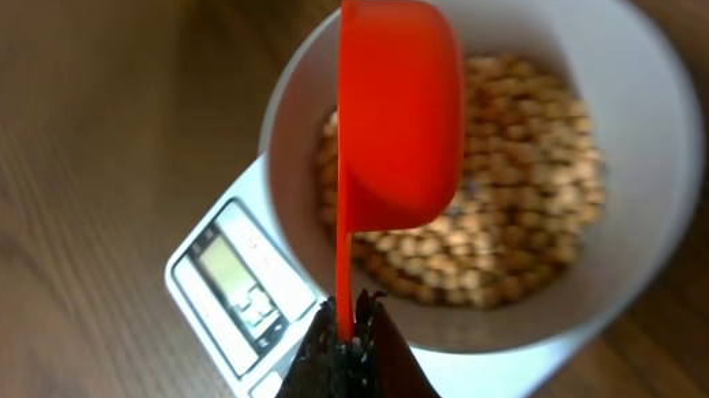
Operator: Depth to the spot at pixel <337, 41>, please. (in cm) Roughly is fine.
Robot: Roughly 15 cm.
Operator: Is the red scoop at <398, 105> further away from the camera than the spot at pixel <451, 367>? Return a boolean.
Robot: False
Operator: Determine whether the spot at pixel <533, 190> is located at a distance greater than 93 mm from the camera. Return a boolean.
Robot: True
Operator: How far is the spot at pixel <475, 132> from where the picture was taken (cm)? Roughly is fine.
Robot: Estimated at 16 cm.
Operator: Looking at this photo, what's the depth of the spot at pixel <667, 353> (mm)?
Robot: It's roughly 175 mm from the lens.
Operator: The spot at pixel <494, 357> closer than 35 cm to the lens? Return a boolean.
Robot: True
